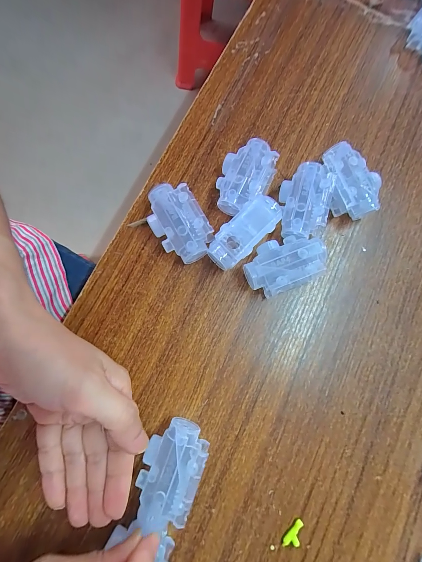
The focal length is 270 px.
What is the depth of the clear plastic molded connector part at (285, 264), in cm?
23.5
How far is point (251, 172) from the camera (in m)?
0.227
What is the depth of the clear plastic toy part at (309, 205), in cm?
24.1
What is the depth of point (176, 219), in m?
0.220
